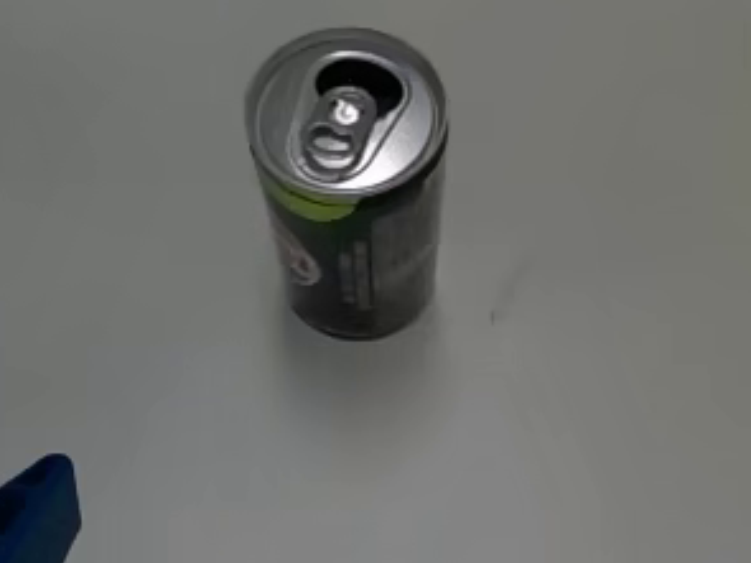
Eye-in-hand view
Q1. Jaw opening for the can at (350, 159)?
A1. 4.6 cm wide.

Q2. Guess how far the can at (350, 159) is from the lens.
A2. I'd say 24.7 cm.

